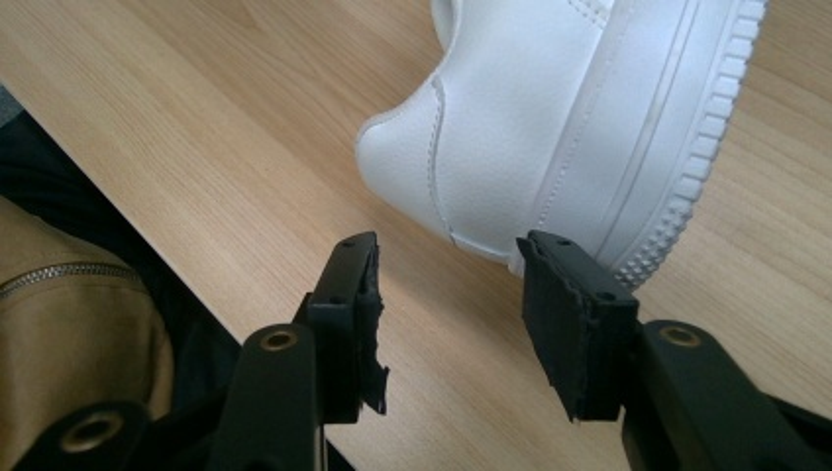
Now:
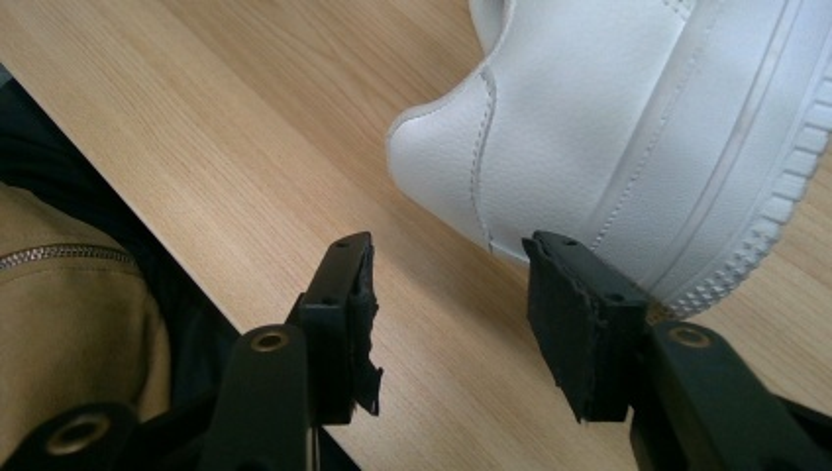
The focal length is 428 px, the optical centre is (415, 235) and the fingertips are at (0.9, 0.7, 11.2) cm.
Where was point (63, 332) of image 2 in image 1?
[79, 345]
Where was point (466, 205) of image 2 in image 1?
[426, 200]
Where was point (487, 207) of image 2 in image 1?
[444, 200]
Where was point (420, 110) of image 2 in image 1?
[382, 117]
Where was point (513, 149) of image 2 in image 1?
[462, 147]
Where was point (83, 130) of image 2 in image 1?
[86, 152]
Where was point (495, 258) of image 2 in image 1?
[459, 249]
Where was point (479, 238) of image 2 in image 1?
[441, 231]
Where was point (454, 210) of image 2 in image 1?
[417, 207]
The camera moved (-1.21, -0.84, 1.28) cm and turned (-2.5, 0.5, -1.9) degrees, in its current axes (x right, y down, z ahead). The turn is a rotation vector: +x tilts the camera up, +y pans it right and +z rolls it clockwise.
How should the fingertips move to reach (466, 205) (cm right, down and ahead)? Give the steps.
Same point in image 1: (426, 200)
Lens distortion: small
With the camera's turn undone = (426, 200) rotated by (2.5, -0.5, 1.9) degrees = (424, 181)
Parallax in x = 424 - 466 = -42 px
Pixels from centre = 424 - 415 = 9 px
Depth = (focal length * move right - pixels from centre * move ahead) / parallax = (428 * (-1.21) - 9 * 1.28) / (-42) = (-517.88 - 11.52) / (-42) = -529.4 / (-42) = 12.6 cm
Right of the camera = (x - centre x) * depth / focal length = (466 - 415) * 12.6 / 428 = 1.5 cm
Down from the camera = (y - centre y) * depth / focal length = (205 - 235) * 12.6 / 428 = -0.9 cm
Offset = (right, down, depth) - fingertips = (1.5, -0.9, 12.6) - (0.9, 0.7, 11.2) = (0.6, -1.6, 1.4) cm
Would closing now pinch that exact spot? no
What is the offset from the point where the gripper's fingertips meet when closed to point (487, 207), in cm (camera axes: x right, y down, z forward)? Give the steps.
Same point in image 1: (444, 200)
Lens distortion: small
With the camera's turn undone = (444, 200) rotated by (2.5, -0.5, 1.9) degrees = (442, 182)
Parallax in x = 442 - 487 = -45 px
Pixels from centre = 442 - 415 = 27 px
Depth = (focal length * move right - pixels from centre * move ahead) / parallax = (428 * (-1.21) - 27 * 1.28) / (-45) = (-517.88 - 34.56) / (-45) = -552.44 / (-45) = 12.3 cm
Right of the camera = (x - centre x) * depth / focal length = (487 - 415) * 12.3 / 428 = 2.1 cm
Down from the camera = (y - centre y) * depth / focal length = (207 - 235) * 12.3 / 428 = -0.8 cm
Offset = (right, down, depth) - fingertips = (2.1, -0.8, 12.3) - (0.9, 0.7, 11.2) = (1.2, -1.5, 1.1) cm
Would closing now pinch that exact spot? maybe
